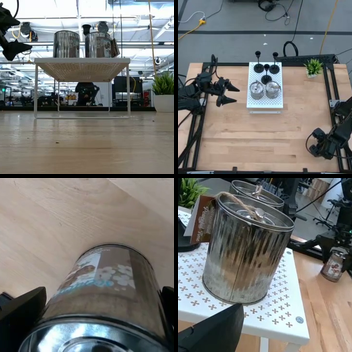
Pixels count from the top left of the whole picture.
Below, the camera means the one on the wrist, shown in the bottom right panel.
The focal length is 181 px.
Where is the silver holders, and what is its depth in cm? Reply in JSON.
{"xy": [243, 253], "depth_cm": 15.6}
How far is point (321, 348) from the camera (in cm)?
37.2
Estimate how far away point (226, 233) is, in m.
0.151
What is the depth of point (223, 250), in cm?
15.9
